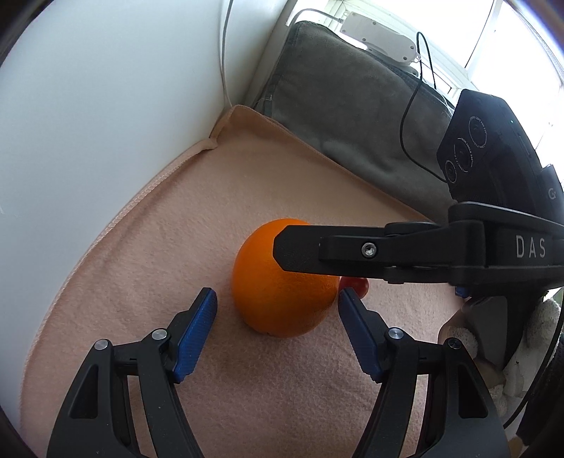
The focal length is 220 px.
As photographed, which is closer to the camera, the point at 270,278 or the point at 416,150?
the point at 270,278

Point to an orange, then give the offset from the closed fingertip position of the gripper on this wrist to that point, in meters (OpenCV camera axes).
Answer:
(278, 299), offset (0.000, -0.005, -0.035)

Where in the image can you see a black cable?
[402,124]

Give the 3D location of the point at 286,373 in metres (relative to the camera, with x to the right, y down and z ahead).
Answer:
(0.005, 0.083, 0.110)

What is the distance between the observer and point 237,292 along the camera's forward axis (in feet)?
0.350

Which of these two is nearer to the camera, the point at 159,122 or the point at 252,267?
the point at 252,267

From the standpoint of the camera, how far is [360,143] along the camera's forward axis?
28.9cm

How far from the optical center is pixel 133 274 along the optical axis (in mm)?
111

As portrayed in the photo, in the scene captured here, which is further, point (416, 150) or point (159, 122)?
point (416, 150)

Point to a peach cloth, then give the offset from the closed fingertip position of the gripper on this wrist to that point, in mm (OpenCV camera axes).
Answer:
(158, 264), offset (-76, -15, -7)

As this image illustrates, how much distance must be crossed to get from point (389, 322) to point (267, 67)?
345 mm

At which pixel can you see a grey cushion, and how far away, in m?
(353, 105), 0.253 m

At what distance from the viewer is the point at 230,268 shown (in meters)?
0.145

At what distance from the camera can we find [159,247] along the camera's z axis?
0.429 ft

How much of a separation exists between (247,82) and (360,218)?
24.1 centimetres

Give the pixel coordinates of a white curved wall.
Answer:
[105, 105]

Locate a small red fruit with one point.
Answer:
(358, 284)

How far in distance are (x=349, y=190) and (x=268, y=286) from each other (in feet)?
0.780

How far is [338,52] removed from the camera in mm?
207

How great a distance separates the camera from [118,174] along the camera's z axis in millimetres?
106

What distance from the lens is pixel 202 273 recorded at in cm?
13.3

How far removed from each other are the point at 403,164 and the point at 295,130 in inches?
6.91

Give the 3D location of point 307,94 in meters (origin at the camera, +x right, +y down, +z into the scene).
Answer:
(0.042, -0.196, 0.257)
